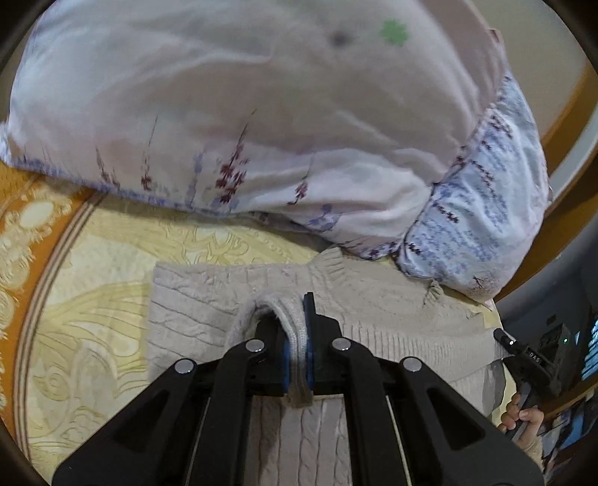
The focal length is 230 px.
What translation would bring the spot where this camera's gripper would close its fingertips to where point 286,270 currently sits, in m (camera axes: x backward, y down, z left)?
(-0.054, -0.014, 0.009)

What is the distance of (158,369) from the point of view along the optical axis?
0.096 meters

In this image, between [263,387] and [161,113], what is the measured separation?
0.472 ft

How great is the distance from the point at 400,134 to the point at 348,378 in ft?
0.600

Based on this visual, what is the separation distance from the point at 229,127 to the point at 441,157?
0.711ft

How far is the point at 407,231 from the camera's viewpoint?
277 millimetres

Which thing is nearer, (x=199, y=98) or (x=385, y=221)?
(x=199, y=98)

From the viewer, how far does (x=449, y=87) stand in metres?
0.128

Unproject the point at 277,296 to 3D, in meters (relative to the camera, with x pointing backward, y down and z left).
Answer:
(-0.103, 0.024, 0.010)

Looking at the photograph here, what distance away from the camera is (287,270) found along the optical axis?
18.4 centimetres

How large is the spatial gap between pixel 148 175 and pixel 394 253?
0.954 feet

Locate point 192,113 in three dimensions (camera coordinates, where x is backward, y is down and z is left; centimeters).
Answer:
(-10.6, -7.5, 6.1)

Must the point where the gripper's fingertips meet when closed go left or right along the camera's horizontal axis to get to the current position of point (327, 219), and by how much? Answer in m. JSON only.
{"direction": "right", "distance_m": 0.025}

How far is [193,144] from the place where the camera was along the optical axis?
123 millimetres

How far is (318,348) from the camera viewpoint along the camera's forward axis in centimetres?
8.0

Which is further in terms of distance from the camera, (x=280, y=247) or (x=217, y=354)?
(x=280, y=247)

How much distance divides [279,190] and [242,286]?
2.98 inches

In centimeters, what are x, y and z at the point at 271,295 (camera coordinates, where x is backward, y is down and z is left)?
(-10.4, 2.4, 1.2)

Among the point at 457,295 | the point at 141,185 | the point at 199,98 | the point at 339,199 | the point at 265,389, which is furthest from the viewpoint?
the point at 457,295

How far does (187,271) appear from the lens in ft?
0.433

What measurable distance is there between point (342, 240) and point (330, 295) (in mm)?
59

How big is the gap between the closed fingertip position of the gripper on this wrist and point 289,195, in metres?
0.084

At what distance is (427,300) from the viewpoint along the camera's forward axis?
0.909 ft

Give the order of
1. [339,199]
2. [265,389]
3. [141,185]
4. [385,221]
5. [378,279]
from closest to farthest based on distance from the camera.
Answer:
[265,389] < [141,185] < [339,199] < [385,221] < [378,279]

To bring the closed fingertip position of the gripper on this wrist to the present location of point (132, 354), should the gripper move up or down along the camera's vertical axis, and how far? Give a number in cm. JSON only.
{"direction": "down", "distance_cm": 3.2}

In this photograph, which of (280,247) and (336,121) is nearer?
(336,121)

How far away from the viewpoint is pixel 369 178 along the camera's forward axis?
18.5cm
